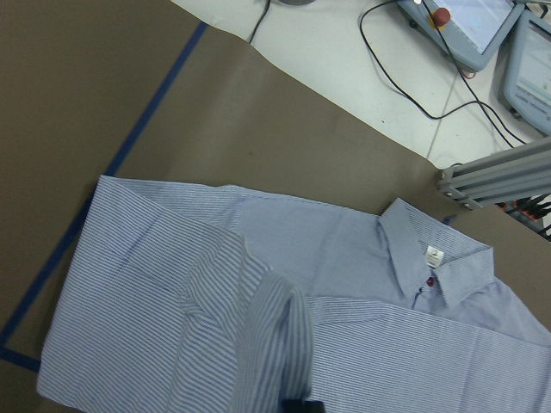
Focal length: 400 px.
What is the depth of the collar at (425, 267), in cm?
55.8
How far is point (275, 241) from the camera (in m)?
0.457
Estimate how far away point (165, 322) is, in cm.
37.2
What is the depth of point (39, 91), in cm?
39.8
